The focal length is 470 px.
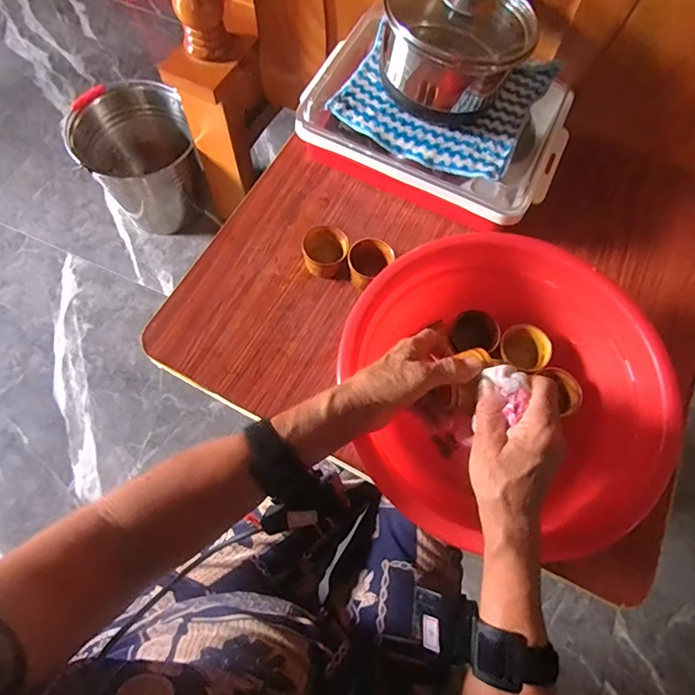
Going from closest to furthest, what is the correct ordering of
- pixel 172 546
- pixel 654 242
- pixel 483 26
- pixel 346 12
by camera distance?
pixel 172 546, pixel 483 26, pixel 654 242, pixel 346 12

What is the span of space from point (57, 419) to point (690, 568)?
1.287 metres

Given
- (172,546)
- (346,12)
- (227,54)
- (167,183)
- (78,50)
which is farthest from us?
(78,50)

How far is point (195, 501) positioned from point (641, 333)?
0.427 meters

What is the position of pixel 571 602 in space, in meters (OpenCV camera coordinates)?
(0.414, 0.473, 0.868)

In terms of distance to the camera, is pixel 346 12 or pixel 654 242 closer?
pixel 654 242

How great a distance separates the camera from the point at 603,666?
2.733ft

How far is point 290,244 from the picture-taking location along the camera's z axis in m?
0.579

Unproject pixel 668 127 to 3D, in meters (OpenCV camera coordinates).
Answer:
(0.414, -0.284, 0.603)

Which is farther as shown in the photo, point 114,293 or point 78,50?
point 78,50

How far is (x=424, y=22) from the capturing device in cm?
51.9

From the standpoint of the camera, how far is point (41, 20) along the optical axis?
1374mm

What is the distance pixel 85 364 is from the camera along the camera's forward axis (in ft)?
3.244

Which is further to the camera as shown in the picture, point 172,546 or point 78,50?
point 78,50

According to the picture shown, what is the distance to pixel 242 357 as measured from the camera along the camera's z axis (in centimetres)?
51.8

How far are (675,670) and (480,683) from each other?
2.667 ft

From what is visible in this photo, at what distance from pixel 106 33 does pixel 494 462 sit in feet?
5.425

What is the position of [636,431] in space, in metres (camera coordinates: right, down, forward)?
(0.269, 0.078, 0.437)

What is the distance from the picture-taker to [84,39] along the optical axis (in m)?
1.369

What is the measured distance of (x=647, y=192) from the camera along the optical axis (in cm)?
64.8

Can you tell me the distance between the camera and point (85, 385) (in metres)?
0.976

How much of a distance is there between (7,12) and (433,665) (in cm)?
194.2

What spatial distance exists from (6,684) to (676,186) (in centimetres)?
84.4
